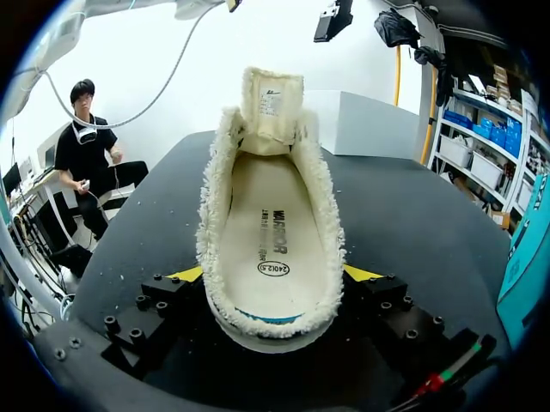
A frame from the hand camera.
1. How far is point (145, 293) from where the picture was taken in cm?
Maybe 6.1 cm.
2. How far does point (216, 75) lie from the point of view of this shot in cm?
It's 113.0 cm away.
3. Which is further into the scene, the shoe at (215, 232) or the insole at (273, 232)?
The insole is further away.
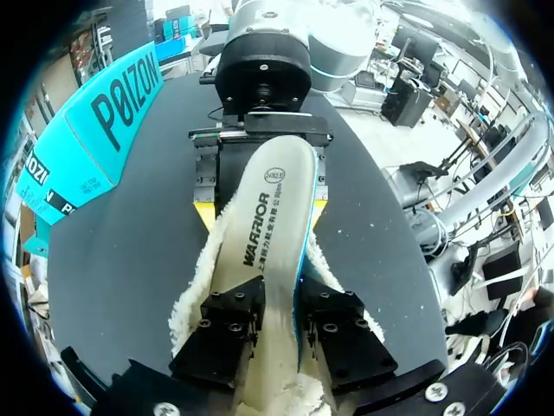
4. How far is point (394, 102) from where the picture was taken in cm?
Maybe 143.0 cm.
5. How far does point (293, 142) lie from the point of view of this shot in cm?
It's 13.5 cm away.
6. Which is further into the scene, point (150, 302) or point (274, 293)?
Point (150, 302) is further away.
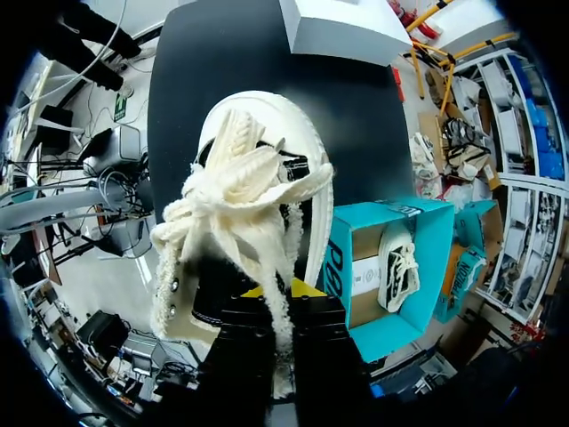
7. How far is point (377, 287) from where the picture was taken in cm?
Maybe 46.8 cm.
8. How far does point (441, 151) lie from the point of view of this shot in cm?
It's 114.2 cm away.
9. Which is further into the scene, the shoebox at (417, 223) or point (150, 117)?
The shoebox at (417, 223) is further away.
